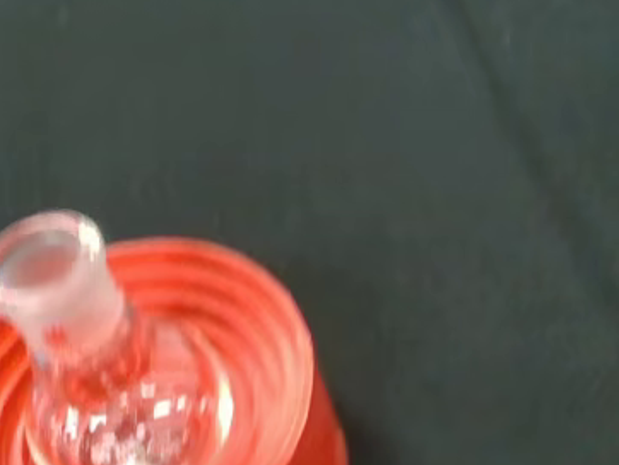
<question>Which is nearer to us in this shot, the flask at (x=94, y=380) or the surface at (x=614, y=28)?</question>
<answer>the flask at (x=94, y=380)</answer>
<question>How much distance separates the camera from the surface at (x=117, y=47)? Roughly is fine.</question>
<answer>42cm</answer>
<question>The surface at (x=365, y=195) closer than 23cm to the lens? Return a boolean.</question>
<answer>false</answer>
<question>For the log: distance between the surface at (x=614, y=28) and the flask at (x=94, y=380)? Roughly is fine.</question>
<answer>23cm</answer>
